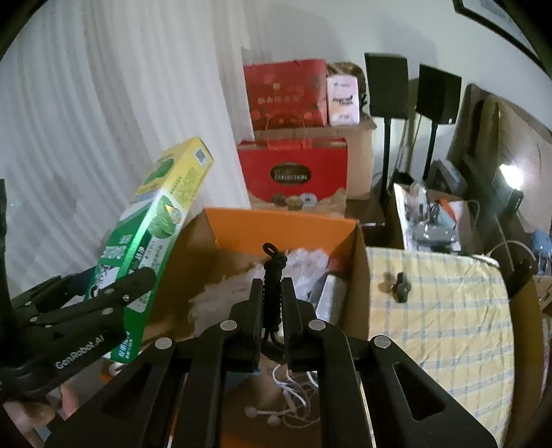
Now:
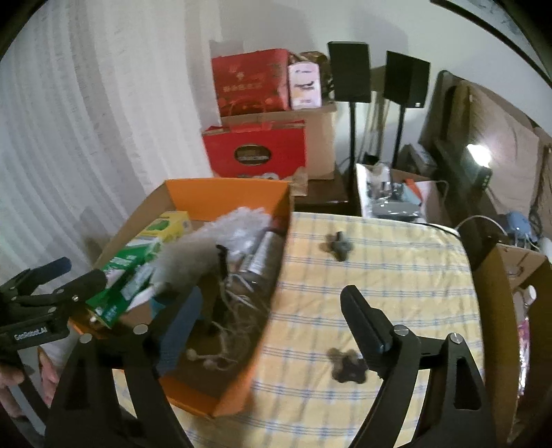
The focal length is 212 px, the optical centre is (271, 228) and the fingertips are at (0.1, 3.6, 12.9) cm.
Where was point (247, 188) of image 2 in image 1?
[306, 225]
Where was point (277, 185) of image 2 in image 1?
[344, 224]
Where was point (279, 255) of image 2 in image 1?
[342, 301]
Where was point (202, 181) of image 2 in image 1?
[251, 213]
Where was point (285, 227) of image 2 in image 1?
[348, 270]
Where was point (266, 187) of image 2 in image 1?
[329, 226]
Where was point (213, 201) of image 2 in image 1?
[264, 235]
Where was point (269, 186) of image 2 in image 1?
[333, 225]
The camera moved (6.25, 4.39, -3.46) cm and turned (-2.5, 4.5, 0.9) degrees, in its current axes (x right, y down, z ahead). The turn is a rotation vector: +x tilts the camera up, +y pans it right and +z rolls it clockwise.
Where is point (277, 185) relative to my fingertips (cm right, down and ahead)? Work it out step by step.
In image 1: (344, 224)
Lens distortion: small
Without the rotation = (344, 224) rotated by (2.5, -4.5, -0.9) degrees = (326, 214)
Shift in x = 326 - 277 = 49 px
Pixels from centre = 326 - 271 = 55 px
Depth = (focal length × move right - pixels from centre × move ahead) / shift = (212 × 6.25 - 55 × (-3.46)) / 49 = (1325 - (-190.3)) / 49 = 1515.3 / 49 = 30.9 cm
Right of the camera ≈ 0.9 cm
Down from the camera ≈ -6.4 cm
Offset = (right, down, depth) - fingertips = (0.9, -6.4, 30.9) - (0.1, 3.6, 12.9) = (0.8, -10.0, 18.0) cm
If I closed now, would that point be between the fingertips? no
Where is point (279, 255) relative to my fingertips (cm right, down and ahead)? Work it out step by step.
In image 1: (342, 301)
Lens distortion: too large to triangulate
Estimated depth ≈ 29.3 cm
Right of the camera = (x - centre x) × depth / focal length = (279 - 271) × 29.3 / 212 = 1.1 cm
Down from the camera = (y - centre y) × depth / focal length = (255 - 228) × 29.3 / 212 = 3.7 cm
Offset = (right, down, depth) - fingertips = (1.1, 3.7, 29.3) - (0.1, 3.6, 12.9) = (1.0, 0.1, 16.4) cm
If I closed now, would that point be between the fingertips? no
